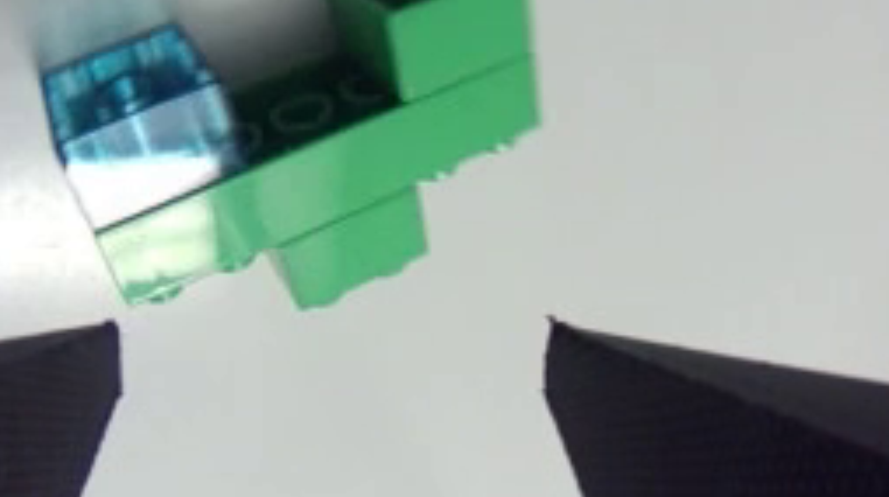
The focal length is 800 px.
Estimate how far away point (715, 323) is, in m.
0.313
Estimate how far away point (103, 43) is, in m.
0.155
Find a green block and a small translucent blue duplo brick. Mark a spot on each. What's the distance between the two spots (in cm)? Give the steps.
Green block: at (425, 1), depth: about 14.6 cm
Small translucent blue duplo brick: at (138, 103), depth: about 13.7 cm
Difference in the image plane: about 5.5 cm
Depth difference = 14.6 - 13.7 = 0.9 cm
Total distance = sqrt(difference in the image plane^2 + depth difference^2) = sqrt(5.5^2 + 0.9^2) = 5.6 cm
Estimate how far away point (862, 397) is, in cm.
6.2
